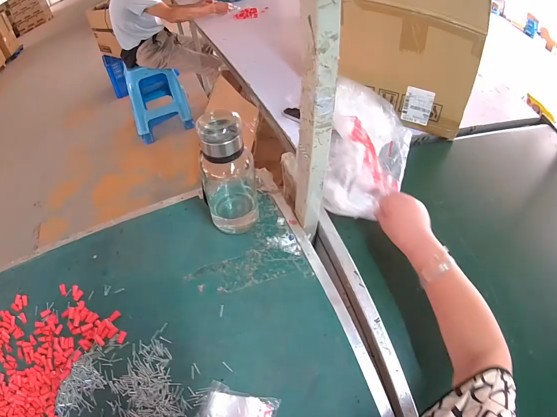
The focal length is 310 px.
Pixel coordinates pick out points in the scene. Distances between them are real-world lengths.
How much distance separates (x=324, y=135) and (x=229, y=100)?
80.5cm

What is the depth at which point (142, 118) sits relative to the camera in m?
1.772

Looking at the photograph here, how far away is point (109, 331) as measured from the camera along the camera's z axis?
1.373 ft

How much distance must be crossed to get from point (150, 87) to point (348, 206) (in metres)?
1.790

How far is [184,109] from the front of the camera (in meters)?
1.865

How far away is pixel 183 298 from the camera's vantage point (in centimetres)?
47.4

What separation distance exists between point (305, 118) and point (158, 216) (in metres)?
0.362

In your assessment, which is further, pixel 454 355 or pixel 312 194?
pixel 312 194

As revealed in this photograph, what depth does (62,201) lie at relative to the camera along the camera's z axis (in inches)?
65.29

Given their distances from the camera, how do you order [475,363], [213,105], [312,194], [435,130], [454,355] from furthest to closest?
[213,105] > [435,130] > [312,194] > [454,355] > [475,363]

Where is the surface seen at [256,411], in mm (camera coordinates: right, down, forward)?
(-20, 275, 353)

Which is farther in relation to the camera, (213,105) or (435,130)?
(213,105)

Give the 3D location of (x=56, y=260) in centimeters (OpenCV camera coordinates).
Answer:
(-46.6, 9.9, 52.1)

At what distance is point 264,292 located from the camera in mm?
486

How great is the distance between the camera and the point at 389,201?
0.482 meters

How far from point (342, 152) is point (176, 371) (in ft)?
1.448

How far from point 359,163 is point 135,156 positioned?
1.766m

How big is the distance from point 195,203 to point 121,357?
1.099 ft

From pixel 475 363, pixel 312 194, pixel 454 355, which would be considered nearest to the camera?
pixel 475 363

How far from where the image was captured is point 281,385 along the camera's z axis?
390 millimetres

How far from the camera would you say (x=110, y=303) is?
1.497ft

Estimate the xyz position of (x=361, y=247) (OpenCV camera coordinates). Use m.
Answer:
(0.150, 0.066, 0.536)
